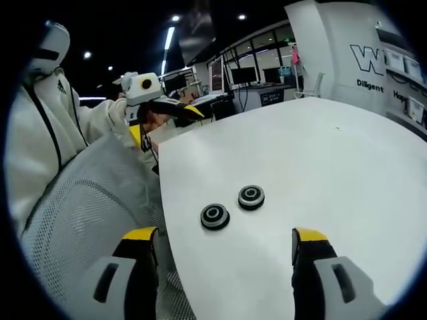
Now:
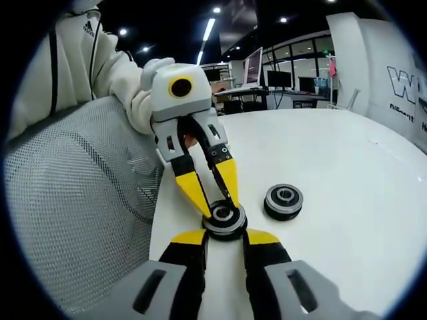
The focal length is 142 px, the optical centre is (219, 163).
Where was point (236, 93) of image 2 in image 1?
[204, 103]
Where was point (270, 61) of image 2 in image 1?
[233, 58]
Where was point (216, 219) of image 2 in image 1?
[209, 217]
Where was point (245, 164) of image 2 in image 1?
[221, 174]
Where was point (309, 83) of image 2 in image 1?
[273, 73]
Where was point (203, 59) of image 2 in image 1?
[167, 68]
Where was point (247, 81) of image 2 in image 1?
[213, 89]
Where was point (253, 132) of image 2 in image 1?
[224, 142]
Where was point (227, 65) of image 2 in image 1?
[191, 69]
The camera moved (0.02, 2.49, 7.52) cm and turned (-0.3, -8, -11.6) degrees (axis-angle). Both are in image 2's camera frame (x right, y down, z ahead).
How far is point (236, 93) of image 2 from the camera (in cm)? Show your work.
In image 1: (204, 103)
Lens distortion: too large to triangulate
Estimated depth ≈ 69.9 cm
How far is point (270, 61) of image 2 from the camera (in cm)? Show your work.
In image 1: (233, 58)
Lens distortion: too large to triangulate
Estimated depth ≈ 367.9 cm
